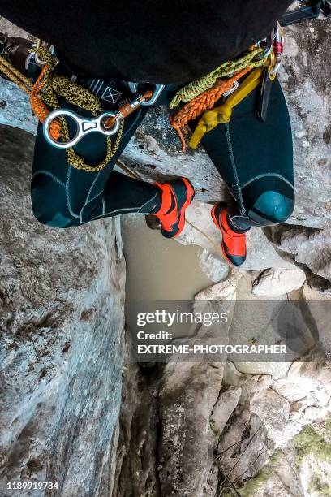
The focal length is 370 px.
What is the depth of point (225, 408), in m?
3.133
